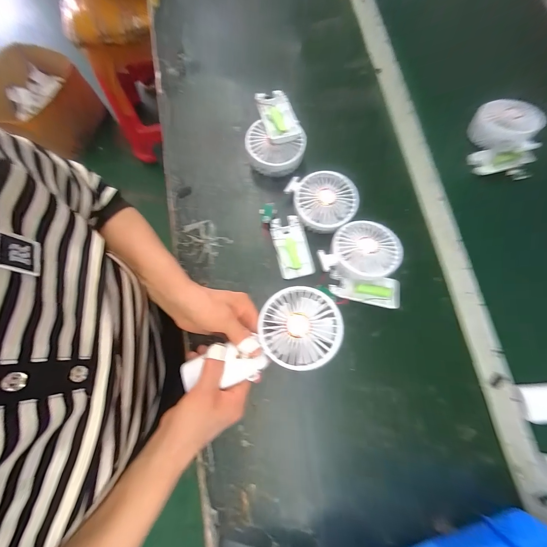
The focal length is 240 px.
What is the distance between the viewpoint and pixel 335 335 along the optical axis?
9.74 inches

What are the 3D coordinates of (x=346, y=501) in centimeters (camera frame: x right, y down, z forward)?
(9.1, 28.4, 30.5)

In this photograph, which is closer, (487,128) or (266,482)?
(266,482)

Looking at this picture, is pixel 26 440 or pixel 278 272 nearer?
pixel 26 440

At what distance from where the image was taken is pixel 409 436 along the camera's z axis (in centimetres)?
32.1

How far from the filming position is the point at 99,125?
1.251m

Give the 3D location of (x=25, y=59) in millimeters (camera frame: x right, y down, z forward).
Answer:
(-1170, -1009, 1155)

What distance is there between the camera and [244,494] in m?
0.307

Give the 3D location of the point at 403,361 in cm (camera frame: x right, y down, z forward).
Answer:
(18.1, 12.2, 34.1)

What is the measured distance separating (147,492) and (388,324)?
0.332 metres

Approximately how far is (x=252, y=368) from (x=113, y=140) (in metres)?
1.522

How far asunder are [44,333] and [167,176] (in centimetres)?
30.3

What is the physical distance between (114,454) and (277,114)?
0.444 metres

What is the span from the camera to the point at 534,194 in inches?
17.21

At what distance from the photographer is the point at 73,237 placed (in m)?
0.210

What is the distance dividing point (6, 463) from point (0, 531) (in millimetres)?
43

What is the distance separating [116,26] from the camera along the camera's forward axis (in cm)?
77.7

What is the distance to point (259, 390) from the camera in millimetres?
330

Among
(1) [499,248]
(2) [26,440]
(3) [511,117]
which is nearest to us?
(2) [26,440]

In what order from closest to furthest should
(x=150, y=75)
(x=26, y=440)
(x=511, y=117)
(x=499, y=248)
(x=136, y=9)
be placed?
(x=26, y=440) < (x=511, y=117) < (x=499, y=248) < (x=136, y=9) < (x=150, y=75)

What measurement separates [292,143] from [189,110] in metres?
0.218

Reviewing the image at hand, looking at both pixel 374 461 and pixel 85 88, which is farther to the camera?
pixel 85 88

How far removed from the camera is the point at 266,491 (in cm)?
30.8
